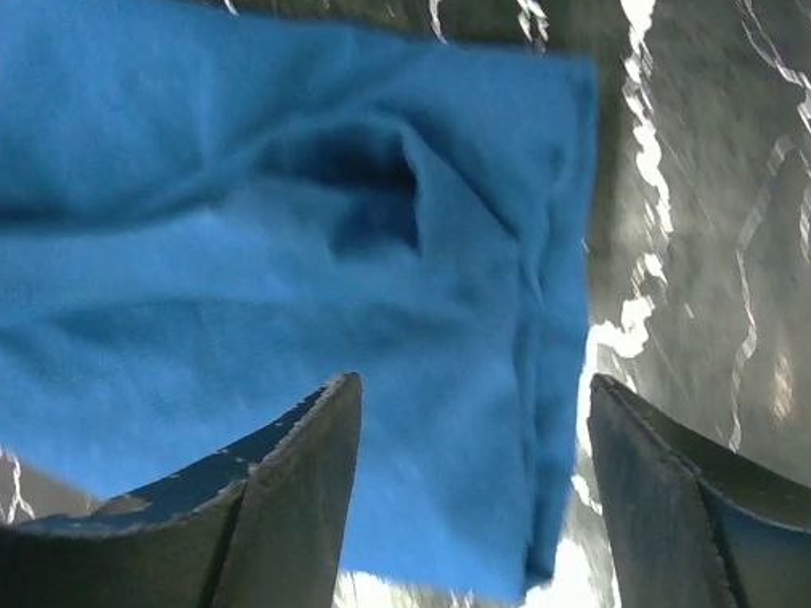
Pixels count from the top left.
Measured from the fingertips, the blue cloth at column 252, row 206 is 4 in away.
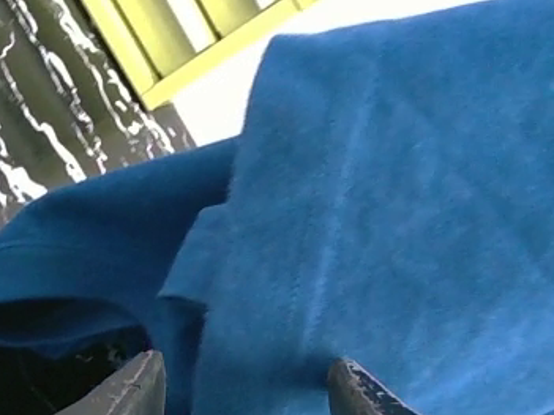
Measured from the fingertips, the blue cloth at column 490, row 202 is 3 in away.
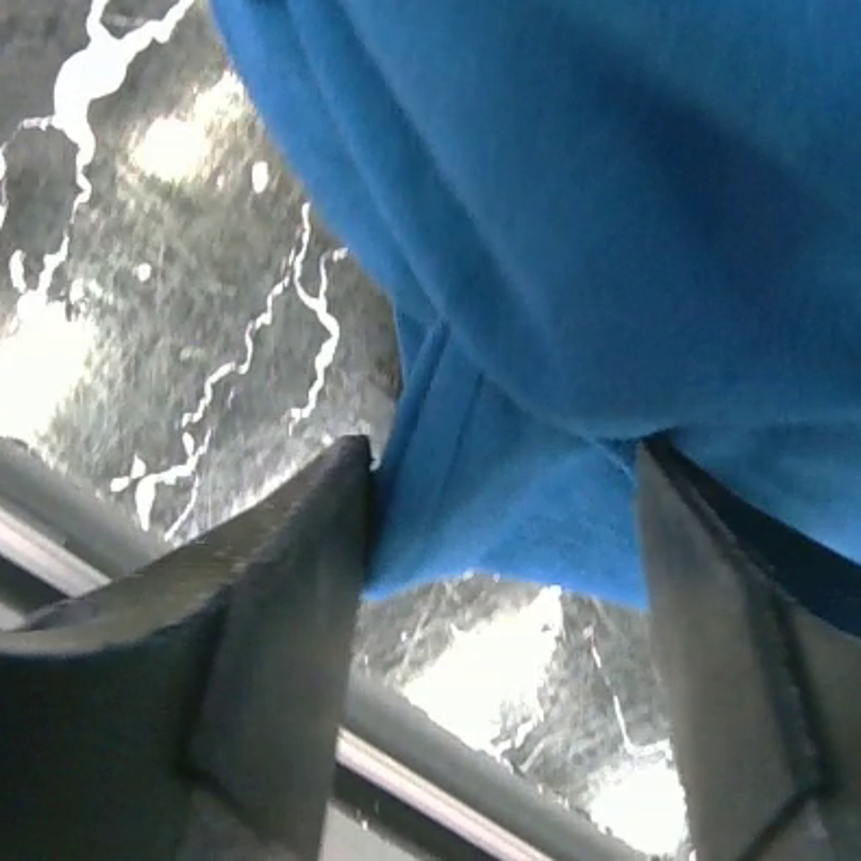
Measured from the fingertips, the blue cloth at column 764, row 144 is 3 in away.
